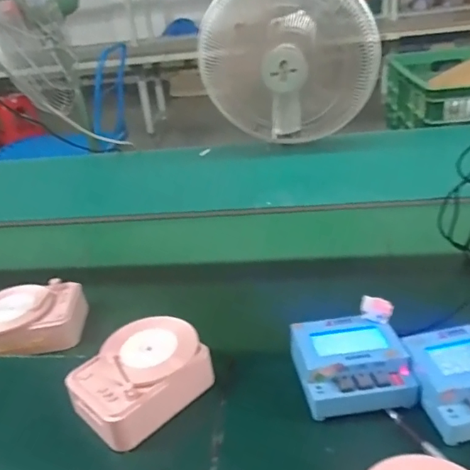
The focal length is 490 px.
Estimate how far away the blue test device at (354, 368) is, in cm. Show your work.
Edges: (296, 373), (409, 356)
Actual size ≈ 11.6 cm
Size in pixels = √((409 - 296)² + (373 - 356)²) = 114 px
Distance from the camera = focal length · actual size / size in pixels = 490 · 11.6 / 114 = 49.9 cm
